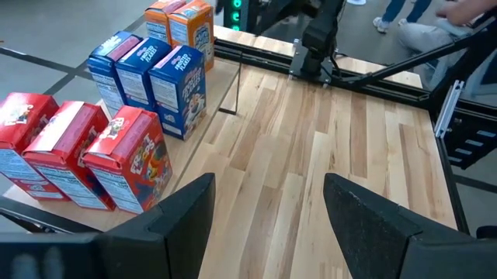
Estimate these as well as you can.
**Question:** Which is further off, the orange box at column 190, row 19 or the blue cereal box at column 178, row 73?
**Answer:** The orange box is the farther one.

**Question:** Length of the blue cereal box at column 178, row 73 (longest side)?
**Answer:** 13.2 cm, roughly.

